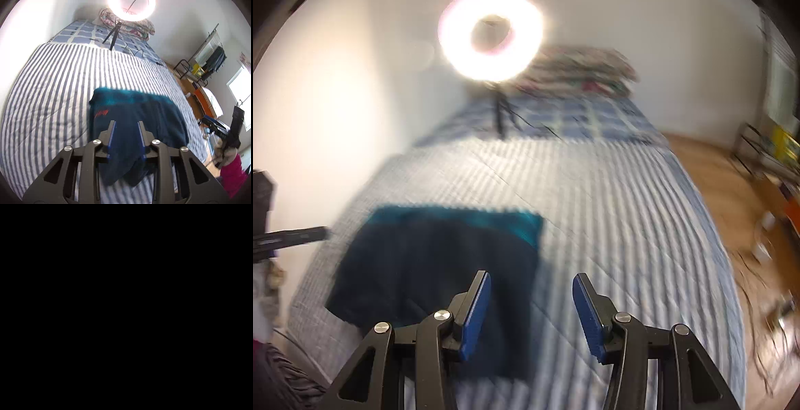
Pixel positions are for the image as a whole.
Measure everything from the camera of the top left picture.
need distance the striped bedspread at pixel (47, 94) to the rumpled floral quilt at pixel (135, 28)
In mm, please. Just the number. 1239
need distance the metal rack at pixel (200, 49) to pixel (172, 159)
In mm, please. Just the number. 2645
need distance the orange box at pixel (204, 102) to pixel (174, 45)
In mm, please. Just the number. 1430
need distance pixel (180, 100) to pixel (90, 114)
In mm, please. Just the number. 556
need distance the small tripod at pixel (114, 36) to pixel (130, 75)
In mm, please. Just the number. 314
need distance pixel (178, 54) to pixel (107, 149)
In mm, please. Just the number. 2671
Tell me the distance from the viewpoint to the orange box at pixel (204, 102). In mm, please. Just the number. 1488
